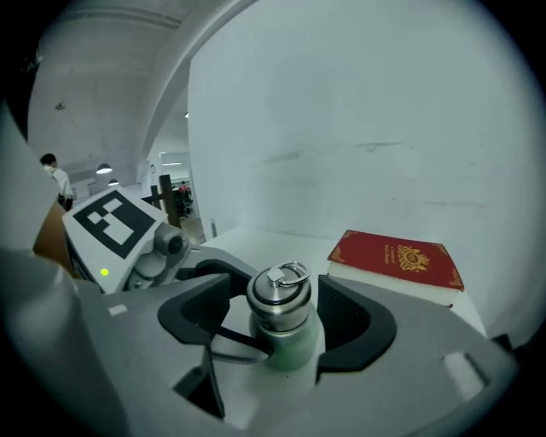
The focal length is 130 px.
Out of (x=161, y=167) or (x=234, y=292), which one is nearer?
(x=234, y=292)

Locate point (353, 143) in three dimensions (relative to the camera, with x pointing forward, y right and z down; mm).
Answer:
(298, 224, -200)

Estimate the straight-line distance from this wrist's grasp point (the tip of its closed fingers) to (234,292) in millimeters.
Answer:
66

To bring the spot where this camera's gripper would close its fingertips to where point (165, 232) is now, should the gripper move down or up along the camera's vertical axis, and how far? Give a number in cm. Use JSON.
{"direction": "up", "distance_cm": 3.9}

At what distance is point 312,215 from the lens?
0.43 metres

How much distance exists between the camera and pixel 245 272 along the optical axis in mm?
139

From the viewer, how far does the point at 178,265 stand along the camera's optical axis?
3.85 inches

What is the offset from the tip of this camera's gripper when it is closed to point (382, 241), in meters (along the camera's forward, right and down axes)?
(0.155, 0.280, 0.013)

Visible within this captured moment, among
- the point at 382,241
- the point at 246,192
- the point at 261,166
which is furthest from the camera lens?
the point at 246,192

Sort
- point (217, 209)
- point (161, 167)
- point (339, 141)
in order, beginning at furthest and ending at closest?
point (161, 167) → point (217, 209) → point (339, 141)

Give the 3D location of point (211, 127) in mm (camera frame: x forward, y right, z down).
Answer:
(578, -334, -476)

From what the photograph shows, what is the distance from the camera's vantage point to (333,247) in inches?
14.37

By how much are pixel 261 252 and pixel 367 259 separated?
290mm

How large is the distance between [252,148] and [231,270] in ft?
1.57

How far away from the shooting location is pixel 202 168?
0.71 metres

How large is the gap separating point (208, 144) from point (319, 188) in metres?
0.64

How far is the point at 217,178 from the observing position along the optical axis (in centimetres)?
65.3

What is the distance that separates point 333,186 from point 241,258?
0.35m

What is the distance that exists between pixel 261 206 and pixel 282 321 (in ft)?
1.55

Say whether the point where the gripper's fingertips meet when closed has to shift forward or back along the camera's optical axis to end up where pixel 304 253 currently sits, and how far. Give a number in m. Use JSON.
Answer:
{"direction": "forward", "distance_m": 0.260}

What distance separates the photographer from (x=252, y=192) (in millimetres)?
542

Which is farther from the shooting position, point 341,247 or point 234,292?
point 341,247

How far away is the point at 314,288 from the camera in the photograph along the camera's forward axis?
23.9 cm

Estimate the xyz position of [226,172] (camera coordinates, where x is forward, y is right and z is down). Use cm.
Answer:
(59.9, -23.0, -21.2)

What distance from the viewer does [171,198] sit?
1.56m

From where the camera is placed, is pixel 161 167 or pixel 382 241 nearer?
pixel 382 241

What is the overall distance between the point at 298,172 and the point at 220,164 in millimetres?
419
